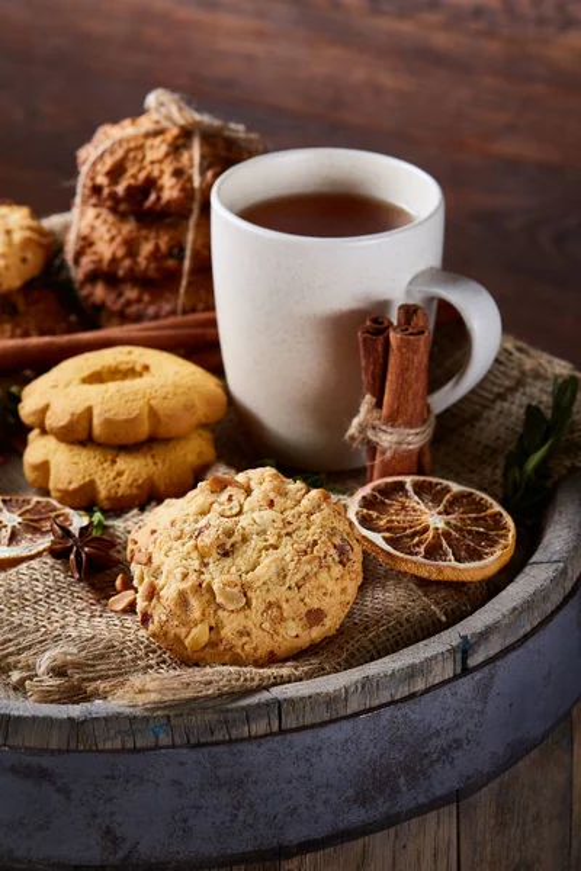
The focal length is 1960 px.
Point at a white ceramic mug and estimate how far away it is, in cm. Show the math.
Position in the image: (326, 296)
Edges: (291, 462), (360, 151)
Size in the image = √((360 - 291)² + (462 - 151)²) = 319 px
Actual size ≈ 11.3 cm
Depth = focal length · actual size / size in the image = 1960 · 11.3 / 319 = 69.4 cm
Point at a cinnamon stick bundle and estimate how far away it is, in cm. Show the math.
Position in the image: (405, 391)
Edges: (400, 473), (413, 305)
Size in the image = √((413 - 400)² + (473 - 305)²) = 169 px
Actual size ≈ 5.8 cm
Depth = focal length · actual size / size in the image = 1960 · 5.8 / 169 = 67.3 cm
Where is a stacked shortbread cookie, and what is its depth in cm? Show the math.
Position in the image: (119, 427)
Edges: (26, 447), (225, 407)
Size in the image = √((225 - 26)² + (447 - 407)²) = 203 px
Actual size ≈ 7.1 cm
Depth = focal length · actual size / size in the image = 1960 · 7.1 / 203 = 68.6 cm
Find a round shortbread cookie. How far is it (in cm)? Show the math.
Position in the image: (244, 568)
Edges: (137, 588), (360, 548)
Size in the image = √((360 - 137)² + (588 - 548)²) = 227 px
Actual size ≈ 7.0 cm
Depth = focal length · actual size / size in the image = 1960 · 7.0 / 227 = 60.4 cm
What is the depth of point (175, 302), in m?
0.785
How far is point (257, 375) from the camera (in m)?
0.711
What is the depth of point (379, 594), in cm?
63.5
